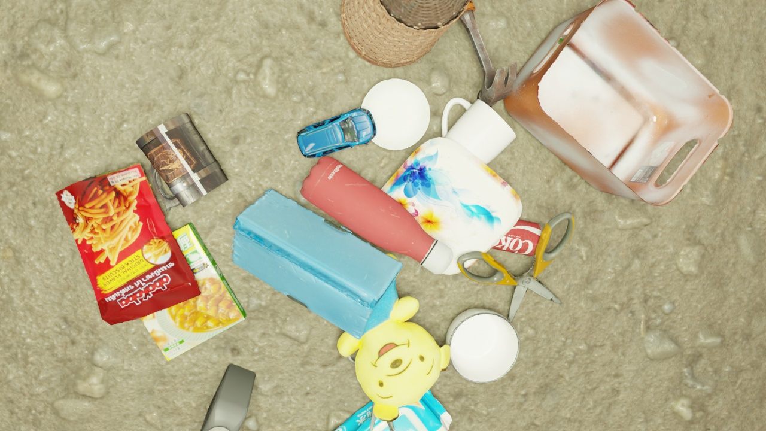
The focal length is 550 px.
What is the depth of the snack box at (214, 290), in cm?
82.1
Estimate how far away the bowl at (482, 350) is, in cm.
87.7
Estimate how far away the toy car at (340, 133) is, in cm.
79.7
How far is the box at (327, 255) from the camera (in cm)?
79.7
